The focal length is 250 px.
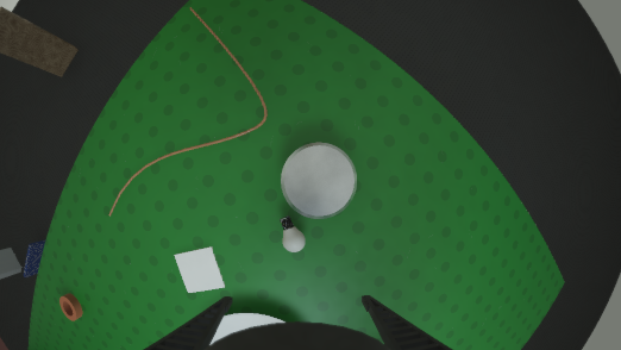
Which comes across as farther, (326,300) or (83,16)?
(83,16)

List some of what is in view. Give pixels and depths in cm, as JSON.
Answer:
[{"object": "can", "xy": [319, 180], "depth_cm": 27.4}, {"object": "bulb", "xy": [292, 236], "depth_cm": 28.2}, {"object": "tile", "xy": [200, 270], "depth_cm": 29.7}]

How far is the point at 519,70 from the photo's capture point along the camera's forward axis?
1.29 metres

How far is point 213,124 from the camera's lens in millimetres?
304

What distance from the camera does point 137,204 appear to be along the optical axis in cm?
29.7

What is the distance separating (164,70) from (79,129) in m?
1.56

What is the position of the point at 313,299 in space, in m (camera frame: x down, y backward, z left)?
(0.164, -0.307, -0.007)

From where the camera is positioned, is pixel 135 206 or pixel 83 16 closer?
pixel 135 206

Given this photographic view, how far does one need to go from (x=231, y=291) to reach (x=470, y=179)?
37.2 centimetres

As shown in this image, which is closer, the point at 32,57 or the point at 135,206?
the point at 135,206

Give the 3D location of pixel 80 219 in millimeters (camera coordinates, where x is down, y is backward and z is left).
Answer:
(72, -290, 380)

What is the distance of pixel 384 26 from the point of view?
48.85 inches

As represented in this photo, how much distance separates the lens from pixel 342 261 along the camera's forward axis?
0.31m

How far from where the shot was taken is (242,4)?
0.31 meters

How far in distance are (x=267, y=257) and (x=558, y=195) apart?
7.358ft

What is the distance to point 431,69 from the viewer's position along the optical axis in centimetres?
125.0

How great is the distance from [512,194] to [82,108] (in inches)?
81.06

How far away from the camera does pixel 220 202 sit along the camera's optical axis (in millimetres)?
303
